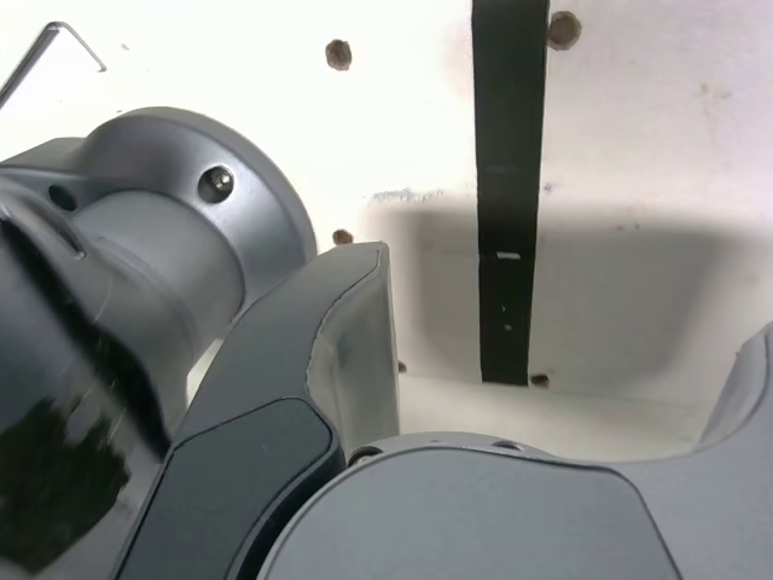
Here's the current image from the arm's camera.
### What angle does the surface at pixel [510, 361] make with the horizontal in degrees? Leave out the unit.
0

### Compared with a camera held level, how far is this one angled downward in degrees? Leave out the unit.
49

